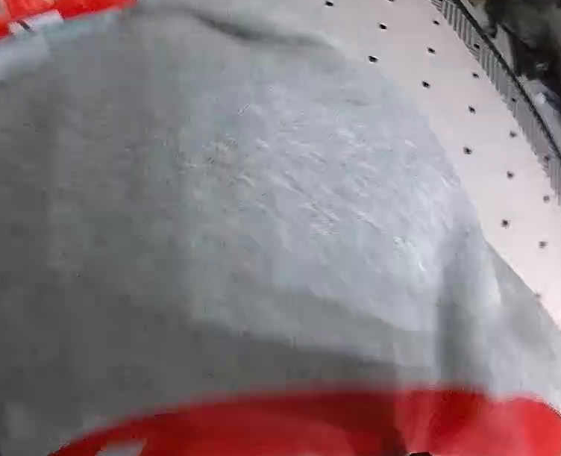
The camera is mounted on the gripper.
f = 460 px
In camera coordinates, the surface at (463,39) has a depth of 1.040 m.
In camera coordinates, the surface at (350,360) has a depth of 0.118 m.
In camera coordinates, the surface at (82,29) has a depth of 0.370 m.
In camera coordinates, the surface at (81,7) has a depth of 0.376 m.
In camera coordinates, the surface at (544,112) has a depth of 1.055 m.
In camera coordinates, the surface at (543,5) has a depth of 0.991 m.
